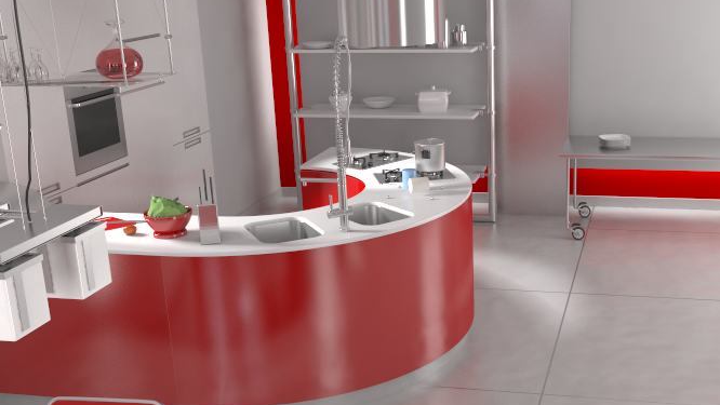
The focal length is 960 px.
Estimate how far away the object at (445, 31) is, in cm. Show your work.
Endpoints: (446, 17), (442, 48)
True size ≈ 24.2 cm
Size in pixels = √((446 − 442)² + (48 − 17)²) = 31 px
Depth = focal length × true size / size in pixels = 960 × 24.2 / 31 = 749.4 cm
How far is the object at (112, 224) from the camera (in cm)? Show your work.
Endpoints: (94, 219), (136, 223)
True size ≈ 21.6 cm
Size in pixels = √((136 − 94)² + (223 − 219)²) = 42 px
Depth = focal length × true size / size in pixels = 960 × 21.6 / 42 = 493.7 cm
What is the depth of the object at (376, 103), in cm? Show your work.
Endpoints: (362, 101), (394, 100)
True size ≈ 26.6 cm
Size in pixels = √((394 − 362)² + (101 − 100)²) = 32 px
Depth = focal length × true size / size in pixels = 960 × 26.6 / 32 = 798.0 cm
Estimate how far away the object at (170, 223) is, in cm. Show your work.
Endpoints: (143, 218), (192, 214)
True size ≈ 23.4 cm
Size in pixels = √((192 − 143)² + (218 − 214)²) = 49 px
Depth = focal length × true size / size in pixels = 960 × 23.4 / 49 = 458.4 cm
